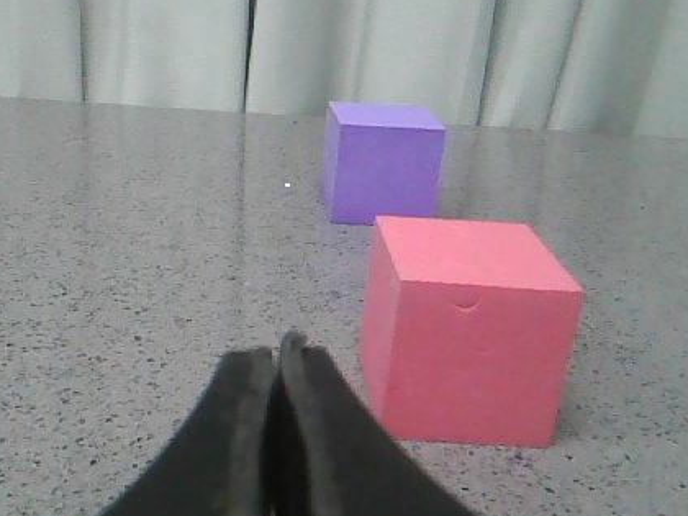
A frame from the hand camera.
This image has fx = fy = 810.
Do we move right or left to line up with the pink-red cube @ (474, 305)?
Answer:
right
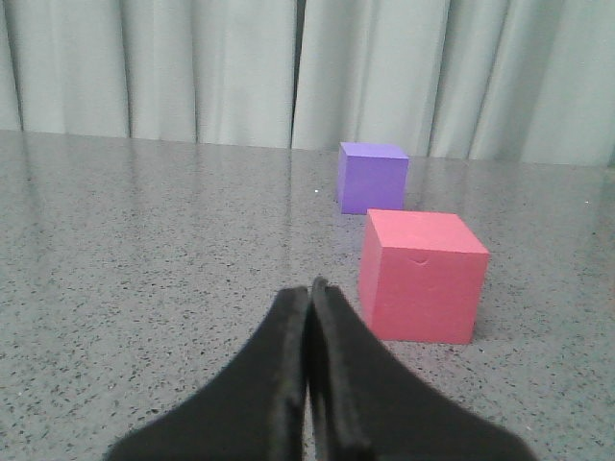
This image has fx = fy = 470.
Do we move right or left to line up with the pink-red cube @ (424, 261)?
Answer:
right
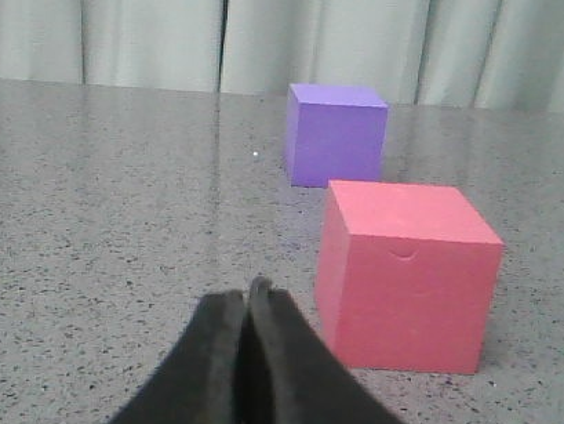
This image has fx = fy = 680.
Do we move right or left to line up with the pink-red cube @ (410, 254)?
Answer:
right
